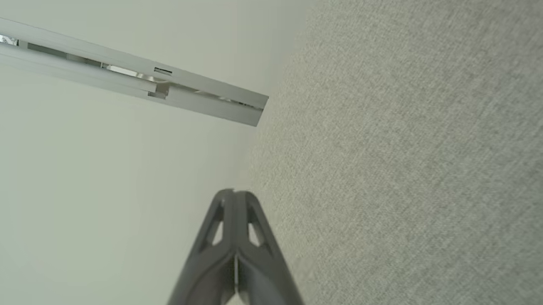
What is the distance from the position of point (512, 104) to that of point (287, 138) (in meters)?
0.20

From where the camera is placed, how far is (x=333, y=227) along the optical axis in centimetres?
23.2

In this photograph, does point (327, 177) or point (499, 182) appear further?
point (327, 177)

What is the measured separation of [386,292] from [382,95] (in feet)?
0.36

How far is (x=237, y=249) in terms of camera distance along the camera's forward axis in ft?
0.26

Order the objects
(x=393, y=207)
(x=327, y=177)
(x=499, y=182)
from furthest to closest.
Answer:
(x=327, y=177), (x=393, y=207), (x=499, y=182)

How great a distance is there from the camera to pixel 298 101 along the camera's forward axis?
32.4 cm

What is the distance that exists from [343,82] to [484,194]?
0.436 feet

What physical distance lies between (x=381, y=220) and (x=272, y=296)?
0.14 metres

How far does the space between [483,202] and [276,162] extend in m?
0.20

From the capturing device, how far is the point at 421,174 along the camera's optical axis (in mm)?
181

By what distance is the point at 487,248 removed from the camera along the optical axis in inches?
5.74

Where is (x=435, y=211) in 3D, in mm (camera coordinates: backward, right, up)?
(-169, 73, -27)

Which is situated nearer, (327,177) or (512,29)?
(512,29)

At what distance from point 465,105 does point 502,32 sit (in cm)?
3.2

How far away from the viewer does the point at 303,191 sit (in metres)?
0.28

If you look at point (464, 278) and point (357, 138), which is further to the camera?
point (357, 138)

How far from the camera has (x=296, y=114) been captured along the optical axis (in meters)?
0.32

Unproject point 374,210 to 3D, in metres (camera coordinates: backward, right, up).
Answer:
(-0.203, 0.056, -0.032)

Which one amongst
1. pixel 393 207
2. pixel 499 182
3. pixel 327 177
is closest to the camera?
pixel 499 182

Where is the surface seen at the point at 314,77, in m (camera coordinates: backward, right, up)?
(-0.309, 0.035, 0.064)

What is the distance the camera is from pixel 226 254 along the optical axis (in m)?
0.08

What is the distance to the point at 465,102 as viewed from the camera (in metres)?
0.17
